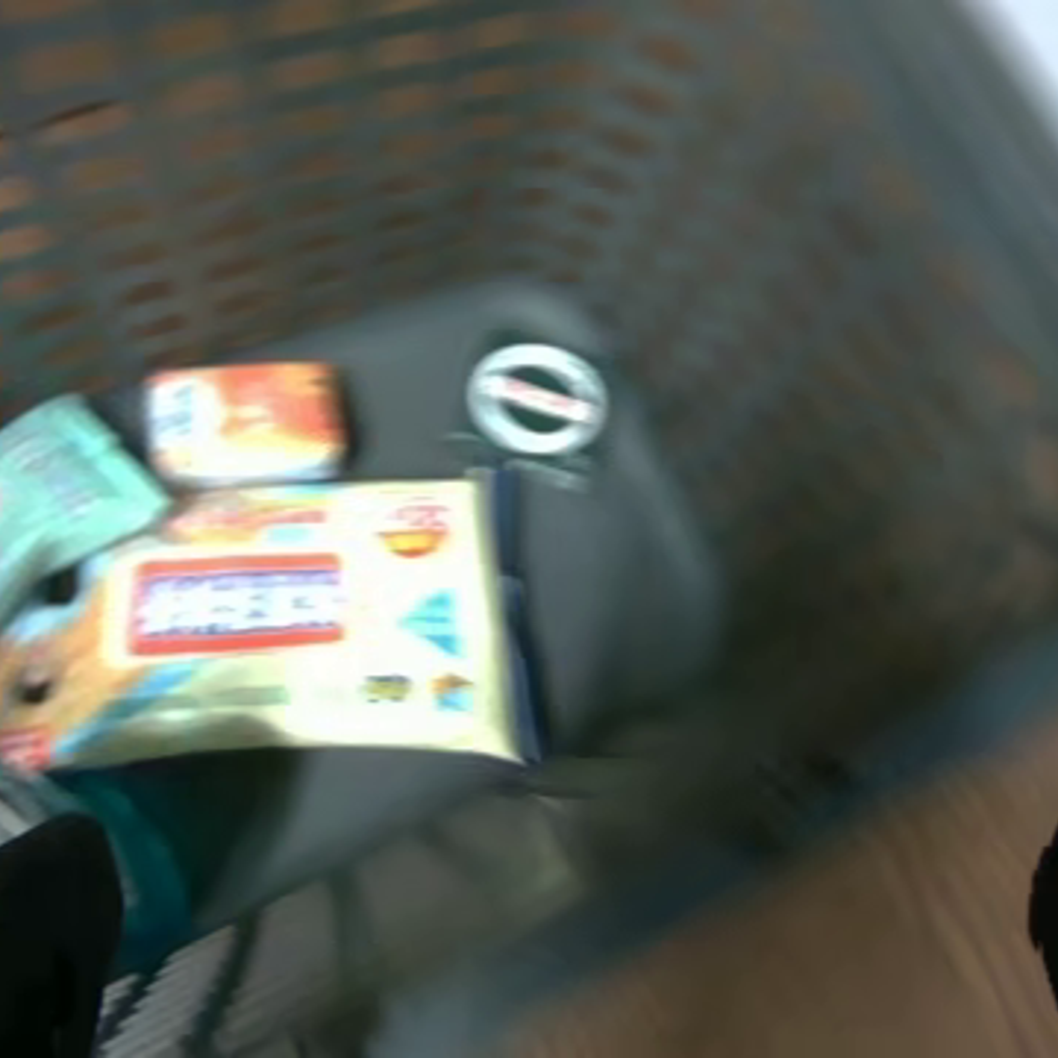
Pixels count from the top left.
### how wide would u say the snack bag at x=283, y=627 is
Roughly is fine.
~11 cm

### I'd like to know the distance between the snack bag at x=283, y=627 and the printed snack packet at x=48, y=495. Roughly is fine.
~10 cm

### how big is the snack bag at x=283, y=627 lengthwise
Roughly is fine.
~19 cm

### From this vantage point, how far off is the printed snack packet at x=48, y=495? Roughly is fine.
~37 cm

